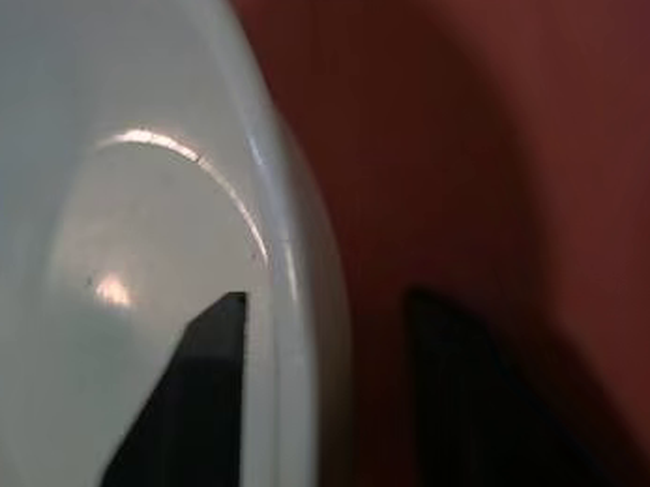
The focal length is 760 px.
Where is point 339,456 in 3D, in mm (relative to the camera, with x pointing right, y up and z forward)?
(1, -22, 78)

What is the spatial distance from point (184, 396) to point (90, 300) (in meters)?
0.076

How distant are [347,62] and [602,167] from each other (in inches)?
1.80

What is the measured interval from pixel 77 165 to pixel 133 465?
0.296ft

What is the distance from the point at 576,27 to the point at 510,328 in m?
0.041

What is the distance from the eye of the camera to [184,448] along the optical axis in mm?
72

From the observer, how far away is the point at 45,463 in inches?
5.90

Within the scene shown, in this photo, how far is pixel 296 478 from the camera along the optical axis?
0.068 m

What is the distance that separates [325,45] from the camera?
129 millimetres

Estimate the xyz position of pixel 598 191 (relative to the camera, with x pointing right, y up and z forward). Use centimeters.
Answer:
(3.5, 0.7, 10.0)

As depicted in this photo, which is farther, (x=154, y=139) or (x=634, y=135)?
(x=154, y=139)

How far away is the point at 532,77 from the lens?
107 mm

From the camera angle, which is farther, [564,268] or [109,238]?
[109,238]

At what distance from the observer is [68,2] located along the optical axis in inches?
4.70

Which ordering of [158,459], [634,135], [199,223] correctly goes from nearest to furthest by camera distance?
1. [158,459]
2. [634,135]
3. [199,223]

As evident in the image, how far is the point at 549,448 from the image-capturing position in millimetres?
74

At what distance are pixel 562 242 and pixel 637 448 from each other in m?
0.026

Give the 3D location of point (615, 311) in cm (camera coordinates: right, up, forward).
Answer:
(3.5, -0.8, 9.7)

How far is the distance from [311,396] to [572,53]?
0.205 ft

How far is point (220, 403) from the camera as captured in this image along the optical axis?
7.7 centimetres

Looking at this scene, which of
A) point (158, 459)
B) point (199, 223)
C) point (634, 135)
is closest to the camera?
point (158, 459)

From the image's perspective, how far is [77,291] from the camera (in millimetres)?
147
